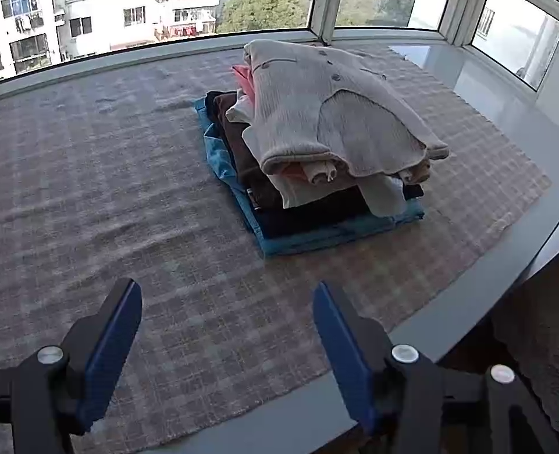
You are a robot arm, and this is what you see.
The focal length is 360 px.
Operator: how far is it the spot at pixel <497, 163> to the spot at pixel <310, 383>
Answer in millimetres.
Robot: 621 mm
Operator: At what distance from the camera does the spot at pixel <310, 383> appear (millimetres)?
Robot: 341 mm
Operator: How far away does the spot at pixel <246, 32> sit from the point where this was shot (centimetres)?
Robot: 79.8 cm
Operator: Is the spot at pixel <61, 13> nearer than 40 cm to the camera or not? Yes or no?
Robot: no
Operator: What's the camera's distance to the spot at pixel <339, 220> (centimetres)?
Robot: 43.7 cm
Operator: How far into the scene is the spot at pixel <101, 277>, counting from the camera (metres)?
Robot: 0.363 m
